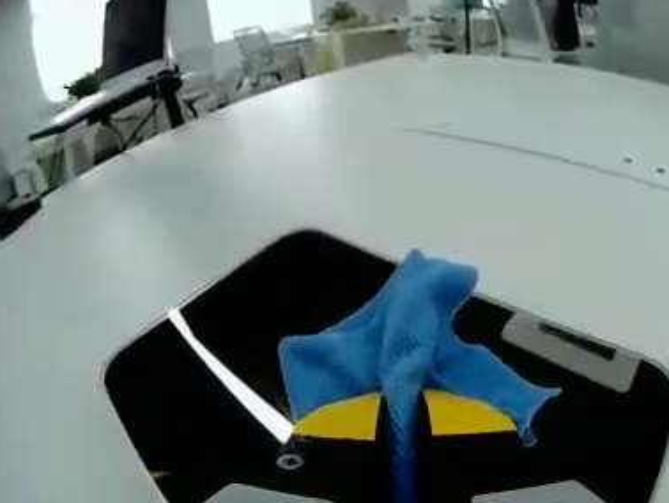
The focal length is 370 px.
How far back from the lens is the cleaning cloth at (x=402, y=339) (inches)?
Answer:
4.9 in
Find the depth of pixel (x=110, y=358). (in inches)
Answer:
6.9 in
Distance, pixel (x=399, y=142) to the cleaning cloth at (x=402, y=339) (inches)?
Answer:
10.9 in
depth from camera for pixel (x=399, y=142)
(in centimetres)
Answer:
36.1 cm
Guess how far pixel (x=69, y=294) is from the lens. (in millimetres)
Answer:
241 mm
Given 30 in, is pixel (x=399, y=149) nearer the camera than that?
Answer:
Yep
